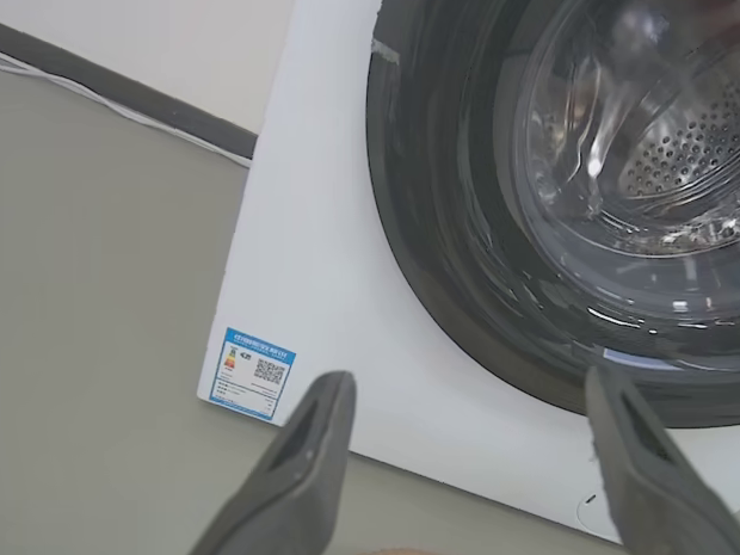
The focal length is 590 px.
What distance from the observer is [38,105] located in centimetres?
99.5

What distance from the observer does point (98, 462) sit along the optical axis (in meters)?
0.562

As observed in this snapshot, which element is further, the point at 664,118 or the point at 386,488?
the point at 386,488

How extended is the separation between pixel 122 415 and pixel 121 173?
0.437 meters

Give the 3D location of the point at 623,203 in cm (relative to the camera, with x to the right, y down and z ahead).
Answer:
(20.3, -6.1, 44.9)

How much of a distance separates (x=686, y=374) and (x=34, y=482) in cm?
55.5

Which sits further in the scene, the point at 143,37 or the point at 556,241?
the point at 143,37

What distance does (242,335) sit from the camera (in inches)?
21.94

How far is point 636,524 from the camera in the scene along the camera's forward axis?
75 millimetres

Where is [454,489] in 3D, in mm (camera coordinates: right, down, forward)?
(93, 239, 643)

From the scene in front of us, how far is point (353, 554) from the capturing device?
1.824 feet

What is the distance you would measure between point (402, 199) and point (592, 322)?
0.186 meters

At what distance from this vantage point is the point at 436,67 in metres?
0.372

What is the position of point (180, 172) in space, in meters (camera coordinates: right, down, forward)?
(-0.282, -0.159, 0.965)

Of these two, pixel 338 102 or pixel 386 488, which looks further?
pixel 386 488

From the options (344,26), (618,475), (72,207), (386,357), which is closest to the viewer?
(618,475)

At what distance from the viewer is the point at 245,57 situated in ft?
3.268

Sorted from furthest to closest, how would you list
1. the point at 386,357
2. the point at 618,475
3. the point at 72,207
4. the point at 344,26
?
the point at 72,207, the point at 386,357, the point at 344,26, the point at 618,475

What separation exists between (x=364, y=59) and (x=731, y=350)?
36.2 centimetres

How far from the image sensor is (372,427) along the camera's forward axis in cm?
59.6

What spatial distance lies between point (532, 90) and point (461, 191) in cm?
8.6

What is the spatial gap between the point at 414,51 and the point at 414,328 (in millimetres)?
235

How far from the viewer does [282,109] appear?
0.426 meters
